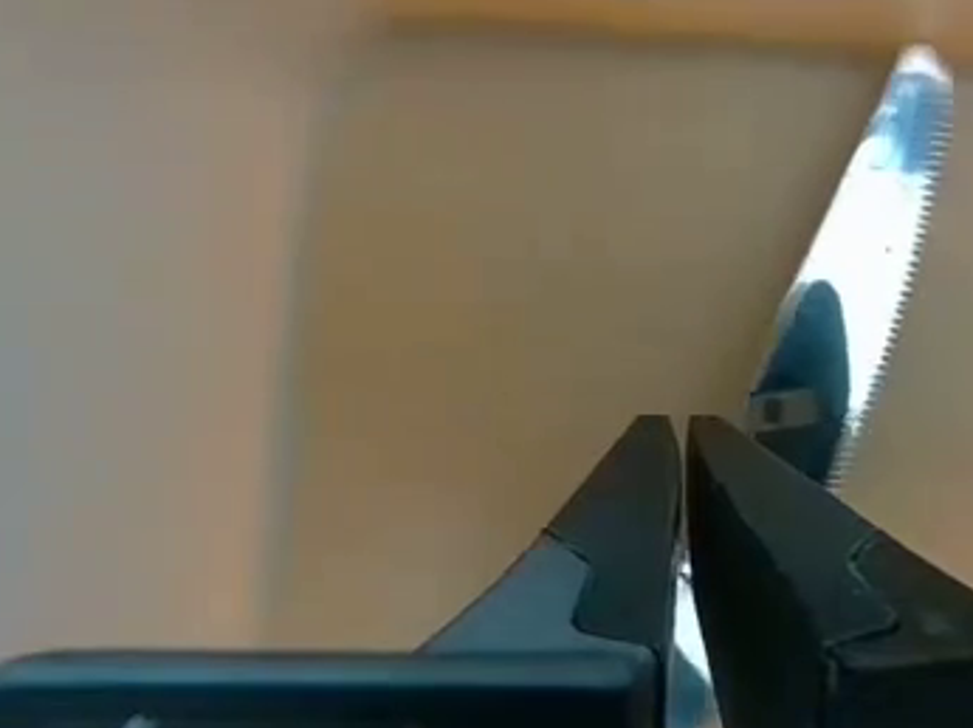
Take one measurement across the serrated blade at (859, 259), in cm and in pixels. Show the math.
True span ≈ 1.3 cm
Edges: (813, 244), (912, 278)
Span in pixels = sqrt((912 - 813)^2 + (278 - 244)^2) = 105 px
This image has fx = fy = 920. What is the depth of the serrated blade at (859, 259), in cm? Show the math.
Depth = focal length * true span / span in pixels = 920 * 1.3 / 105 = 11.4 cm
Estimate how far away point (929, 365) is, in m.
0.119
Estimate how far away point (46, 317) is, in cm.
12.7
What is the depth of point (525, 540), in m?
0.121
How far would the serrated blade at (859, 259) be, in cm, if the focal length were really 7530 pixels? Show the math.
Depth = focal length * true span / span in pixels = 7530 * 1.3 / 105 = 93.2 cm
